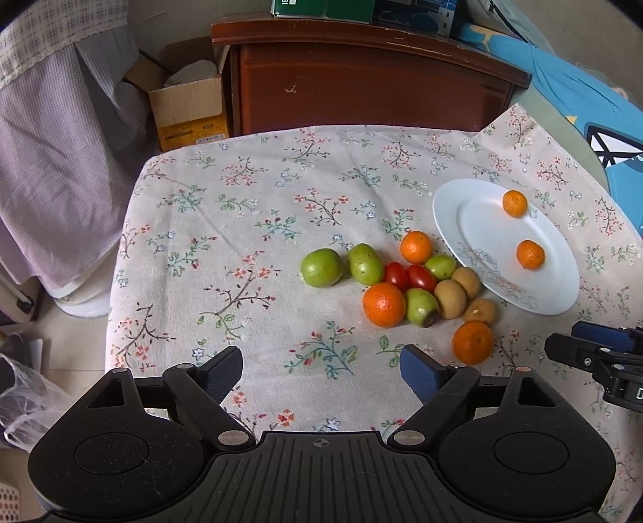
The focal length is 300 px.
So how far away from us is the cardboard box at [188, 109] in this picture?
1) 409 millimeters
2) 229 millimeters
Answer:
1)
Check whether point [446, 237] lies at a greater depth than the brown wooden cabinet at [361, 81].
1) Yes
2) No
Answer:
2)
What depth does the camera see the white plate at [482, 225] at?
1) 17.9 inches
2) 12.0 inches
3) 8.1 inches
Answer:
2)
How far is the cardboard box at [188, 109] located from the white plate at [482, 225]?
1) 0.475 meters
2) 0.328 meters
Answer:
1)
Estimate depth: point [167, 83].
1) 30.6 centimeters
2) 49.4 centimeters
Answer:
2)
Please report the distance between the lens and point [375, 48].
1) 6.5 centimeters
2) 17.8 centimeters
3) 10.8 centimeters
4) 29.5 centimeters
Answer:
4)
